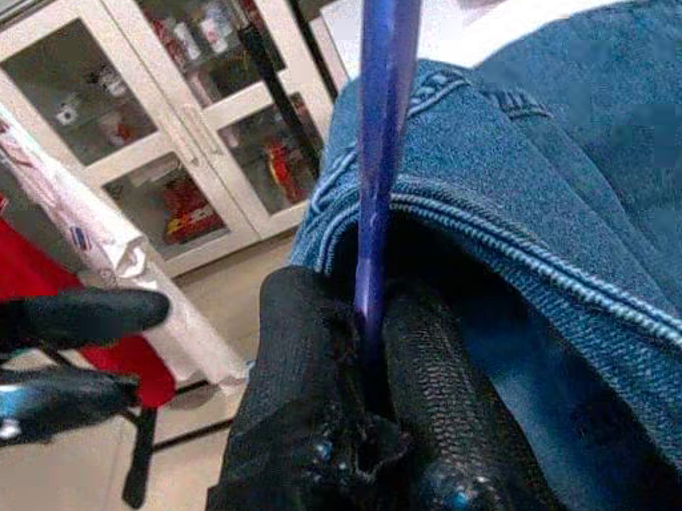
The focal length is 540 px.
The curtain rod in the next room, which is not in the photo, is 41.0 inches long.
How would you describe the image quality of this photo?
Grainy and a bit soft
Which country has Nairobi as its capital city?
Kenya
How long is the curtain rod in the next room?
41.0 inches
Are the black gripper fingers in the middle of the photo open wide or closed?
They are closed around a thin purple rod.
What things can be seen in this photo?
Blue denim, a purple rod, black gripper fingers, a white cabinet with glass doors, red and white fabric
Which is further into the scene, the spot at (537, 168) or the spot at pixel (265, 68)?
spot at pixel (265, 68)
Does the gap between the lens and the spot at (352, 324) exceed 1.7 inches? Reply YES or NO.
YES
